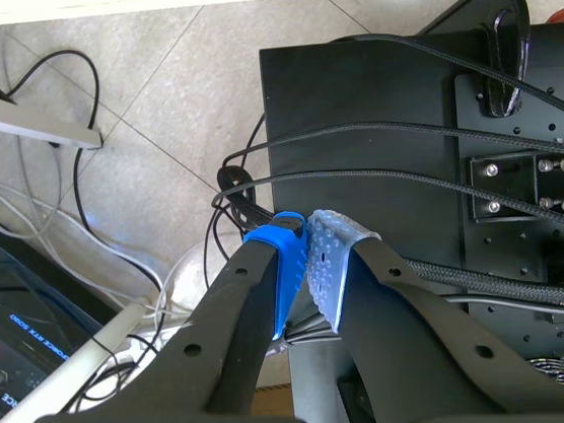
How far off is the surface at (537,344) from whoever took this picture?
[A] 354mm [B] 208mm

A

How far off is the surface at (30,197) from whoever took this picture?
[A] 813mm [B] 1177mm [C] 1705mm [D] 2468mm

A

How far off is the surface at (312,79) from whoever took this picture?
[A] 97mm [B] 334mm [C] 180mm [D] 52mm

B

